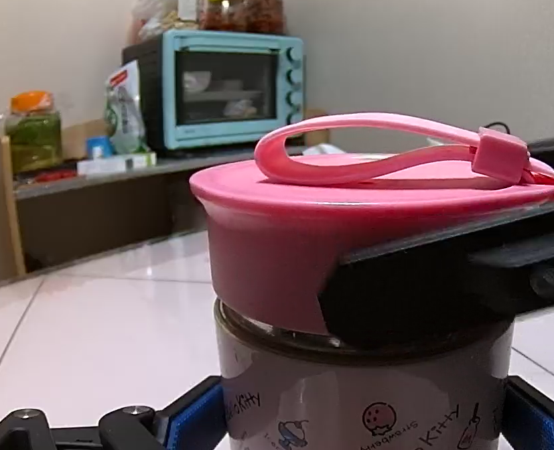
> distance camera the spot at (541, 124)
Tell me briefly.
941mm or so.
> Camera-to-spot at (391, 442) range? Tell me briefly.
Around 102mm.
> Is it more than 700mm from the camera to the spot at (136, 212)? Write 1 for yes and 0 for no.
1
